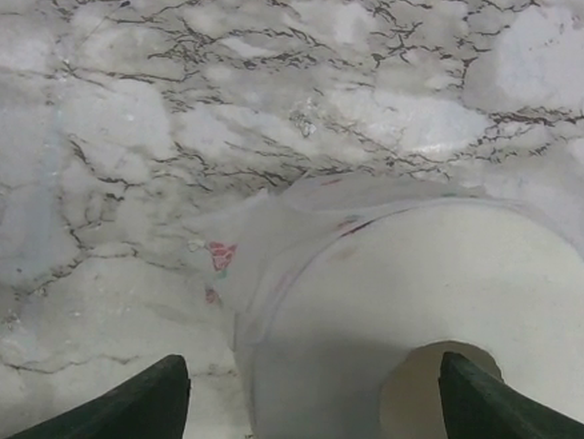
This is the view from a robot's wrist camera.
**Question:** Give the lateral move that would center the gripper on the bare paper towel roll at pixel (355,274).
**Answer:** For the fingers to line up with the bare paper towel roll at pixel (355,274), the hand should shift 0.011 m right.

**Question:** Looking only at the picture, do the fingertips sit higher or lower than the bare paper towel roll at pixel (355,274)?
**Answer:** The fingertips are lower in the picture.

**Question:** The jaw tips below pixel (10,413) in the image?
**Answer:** No.

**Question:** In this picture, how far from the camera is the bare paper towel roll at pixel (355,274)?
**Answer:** The distance from the camera to the bare paper towel roll at pixel (355,274) is 0.124 m.

